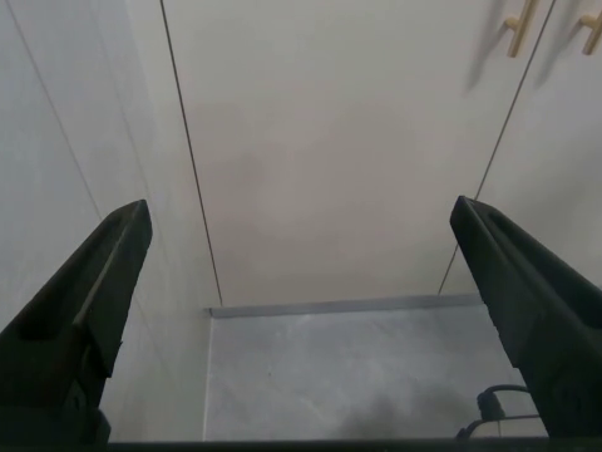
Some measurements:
- Does the camera see the spot at <231, 106> from a shorter distance than the spot at <223, 372>?
- yes
- Identify the one closer to the camera: the spot at <430, 350> or the spot at <534, 43>.
- the spot at <534, 43>
- Work out how far the spot at <231, 206> is from the camera's viewpoint.
- about 57.9 centimetres
